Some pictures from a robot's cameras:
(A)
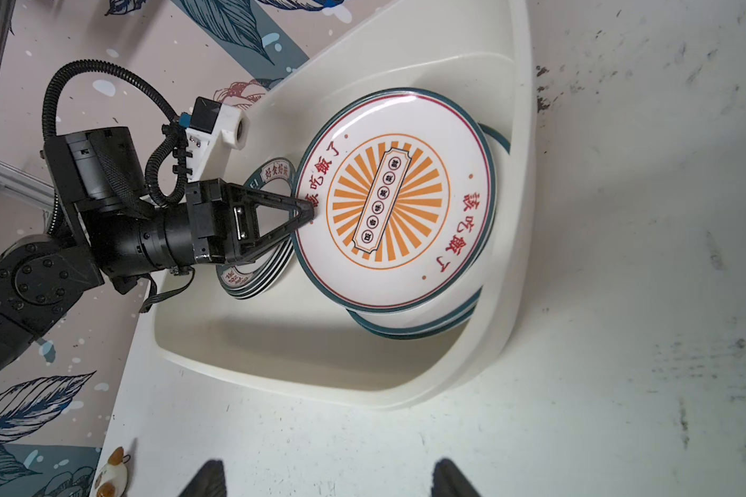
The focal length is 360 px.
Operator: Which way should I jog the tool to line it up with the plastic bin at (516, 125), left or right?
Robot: Going by the photo, right.
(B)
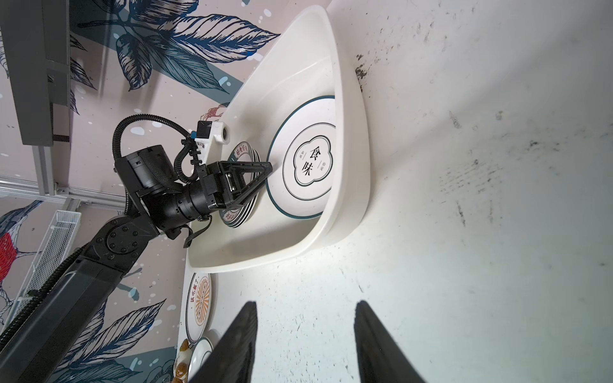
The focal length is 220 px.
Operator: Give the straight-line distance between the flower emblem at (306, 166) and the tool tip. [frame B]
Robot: Estimated at 10.4 inches.
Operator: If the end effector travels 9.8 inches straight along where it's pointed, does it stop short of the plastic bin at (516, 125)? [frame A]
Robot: No
